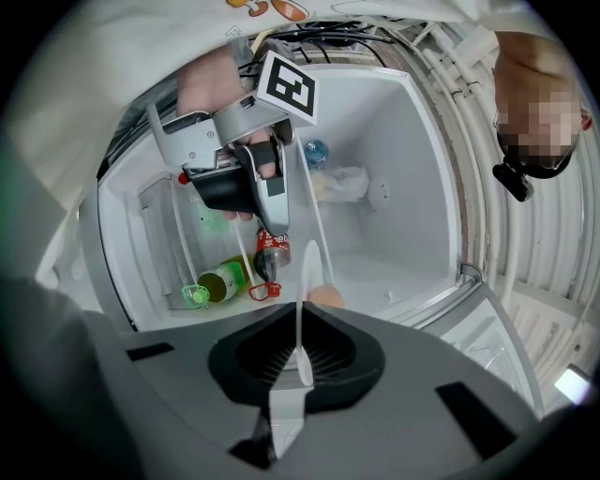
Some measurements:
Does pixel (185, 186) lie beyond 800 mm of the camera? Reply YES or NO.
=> NO
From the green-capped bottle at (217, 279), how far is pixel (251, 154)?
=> 325 mm
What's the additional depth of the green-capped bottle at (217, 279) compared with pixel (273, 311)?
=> 235 mm
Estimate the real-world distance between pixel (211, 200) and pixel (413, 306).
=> 340 mm
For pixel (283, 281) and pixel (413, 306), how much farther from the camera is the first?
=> 244 mm
